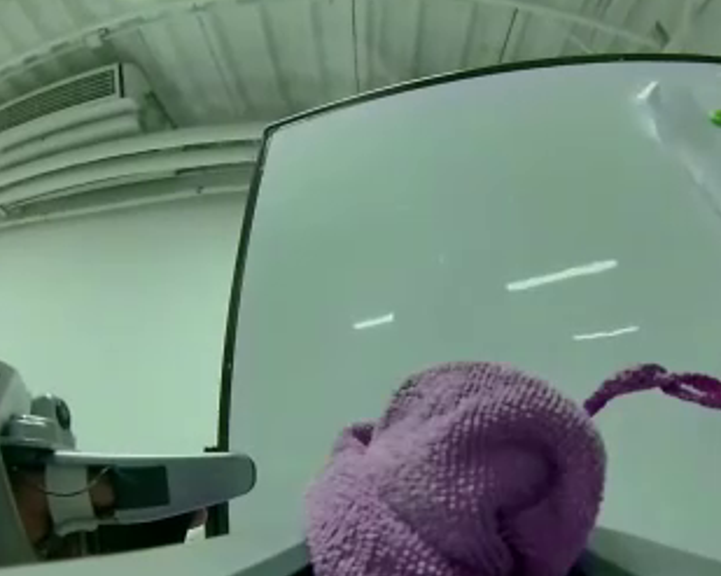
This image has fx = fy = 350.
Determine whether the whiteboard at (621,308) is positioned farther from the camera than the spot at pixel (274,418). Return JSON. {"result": false}
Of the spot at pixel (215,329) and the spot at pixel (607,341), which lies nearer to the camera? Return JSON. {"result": "spot at pixel (607,341)"}
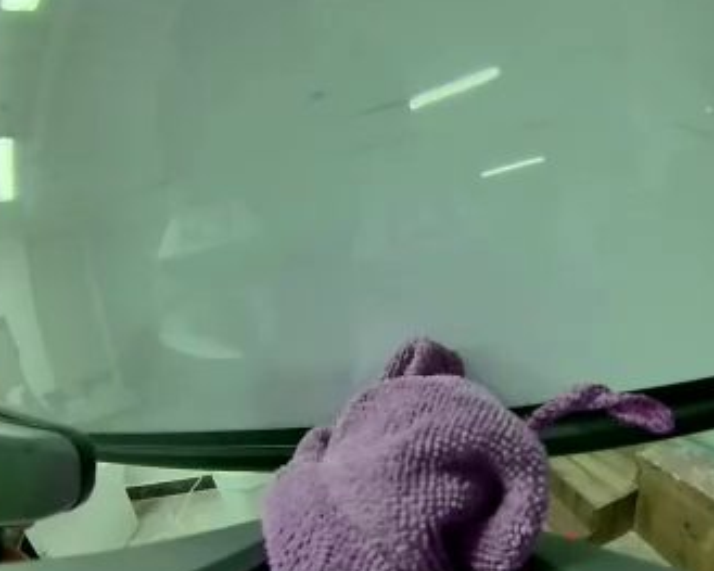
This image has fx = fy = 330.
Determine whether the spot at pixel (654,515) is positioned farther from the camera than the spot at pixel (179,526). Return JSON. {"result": false}
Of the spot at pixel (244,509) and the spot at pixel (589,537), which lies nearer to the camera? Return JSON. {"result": "spot at pixel (589,537)"}
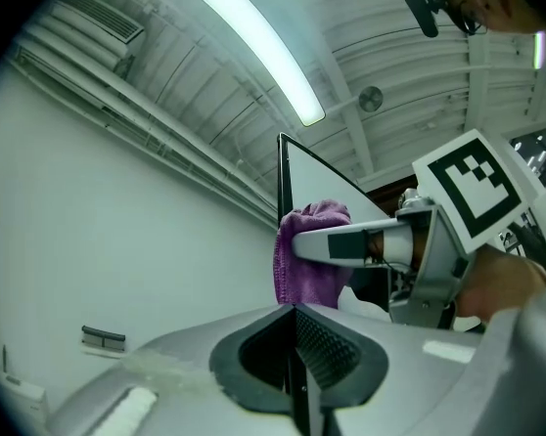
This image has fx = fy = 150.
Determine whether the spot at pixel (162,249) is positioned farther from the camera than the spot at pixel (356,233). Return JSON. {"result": true}
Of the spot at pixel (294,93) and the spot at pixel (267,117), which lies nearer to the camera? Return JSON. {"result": "spot at pixel (294,93)"}
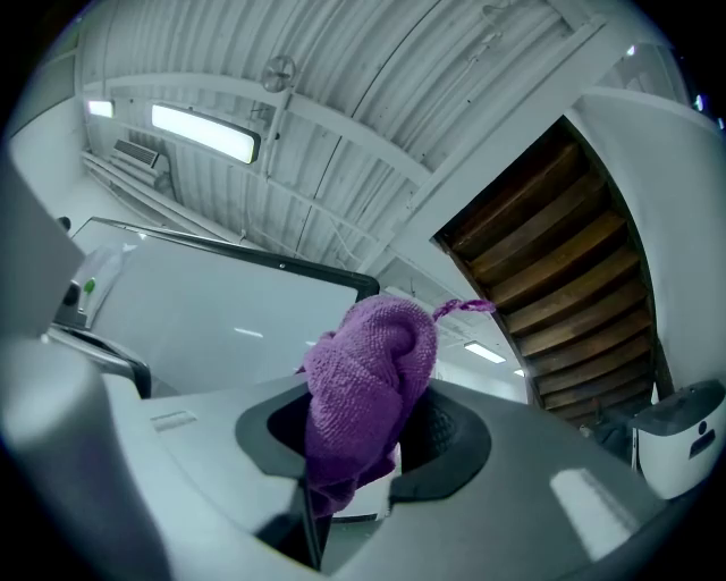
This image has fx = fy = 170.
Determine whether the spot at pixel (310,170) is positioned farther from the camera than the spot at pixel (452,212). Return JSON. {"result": true}
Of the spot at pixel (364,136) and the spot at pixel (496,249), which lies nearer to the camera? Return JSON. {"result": "spot at pixel (364,136)"}
